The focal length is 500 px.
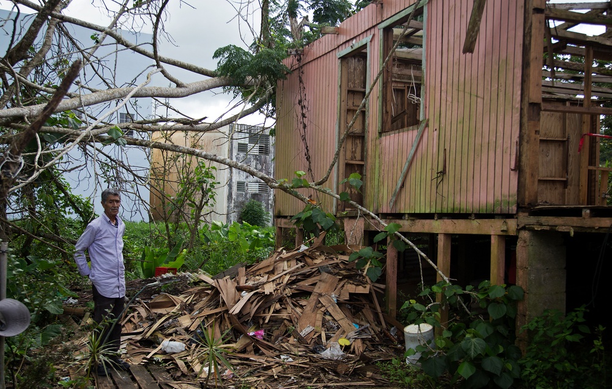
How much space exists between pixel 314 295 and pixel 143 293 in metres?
3.30

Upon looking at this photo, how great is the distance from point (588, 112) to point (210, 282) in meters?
6.03

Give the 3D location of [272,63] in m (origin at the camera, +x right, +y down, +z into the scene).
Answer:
(-0.72, -2.76, 10.59)

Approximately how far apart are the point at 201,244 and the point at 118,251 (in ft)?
20.3

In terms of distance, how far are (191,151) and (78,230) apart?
2.78m

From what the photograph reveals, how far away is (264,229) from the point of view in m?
23.3

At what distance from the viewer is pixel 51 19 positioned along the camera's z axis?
802cm

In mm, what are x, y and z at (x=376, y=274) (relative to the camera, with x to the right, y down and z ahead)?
(1030, 1173, 7297)

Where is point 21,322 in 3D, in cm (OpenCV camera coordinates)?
(-185, 83, 325)

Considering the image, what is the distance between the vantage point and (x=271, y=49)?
1077 cm

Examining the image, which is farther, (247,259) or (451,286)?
(247,259)

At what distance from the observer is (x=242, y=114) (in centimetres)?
1168

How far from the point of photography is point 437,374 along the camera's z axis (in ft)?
17.9

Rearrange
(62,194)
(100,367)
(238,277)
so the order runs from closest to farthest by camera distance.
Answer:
(100,367) → (238,277) → (62,194)

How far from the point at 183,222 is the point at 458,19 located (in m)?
11.6

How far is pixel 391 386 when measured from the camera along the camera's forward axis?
589 centimetres

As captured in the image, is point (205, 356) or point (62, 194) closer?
point (205, 356)

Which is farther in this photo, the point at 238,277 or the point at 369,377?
the point at 238,277

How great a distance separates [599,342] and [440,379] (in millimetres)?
1848

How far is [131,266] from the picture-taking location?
438 inches

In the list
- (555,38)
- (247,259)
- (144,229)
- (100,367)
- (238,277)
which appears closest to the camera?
(100,367)

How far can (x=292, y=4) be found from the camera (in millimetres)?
15398

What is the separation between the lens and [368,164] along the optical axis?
8.80 meters
